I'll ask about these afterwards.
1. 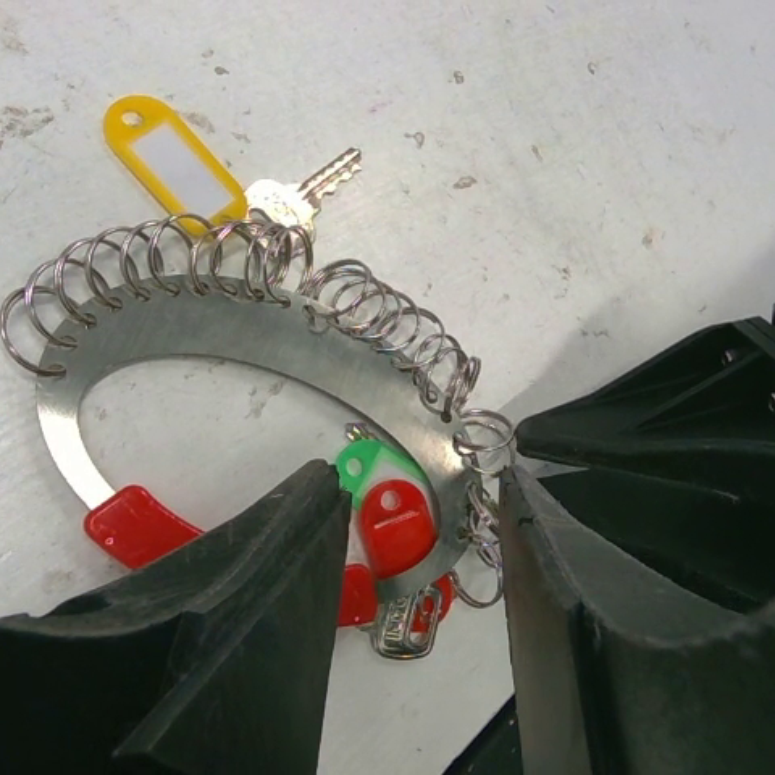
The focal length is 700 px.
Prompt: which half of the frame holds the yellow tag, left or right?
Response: Left.

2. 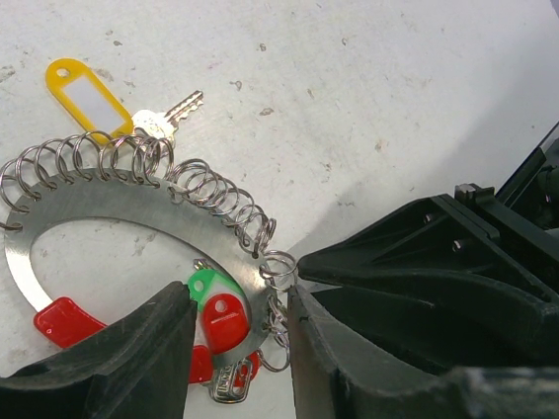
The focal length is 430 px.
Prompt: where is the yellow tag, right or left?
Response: Left.

